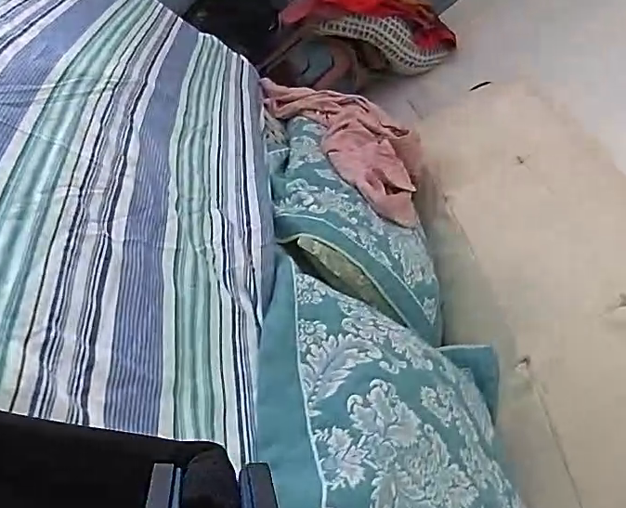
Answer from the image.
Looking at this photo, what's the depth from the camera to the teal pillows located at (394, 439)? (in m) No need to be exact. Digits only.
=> 0.50
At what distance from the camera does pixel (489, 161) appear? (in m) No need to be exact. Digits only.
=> 1.16
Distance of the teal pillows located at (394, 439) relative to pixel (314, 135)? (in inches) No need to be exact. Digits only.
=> 32
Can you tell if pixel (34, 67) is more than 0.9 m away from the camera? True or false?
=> false
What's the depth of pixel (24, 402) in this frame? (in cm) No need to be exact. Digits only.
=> 33
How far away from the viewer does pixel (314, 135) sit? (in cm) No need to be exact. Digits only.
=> 118
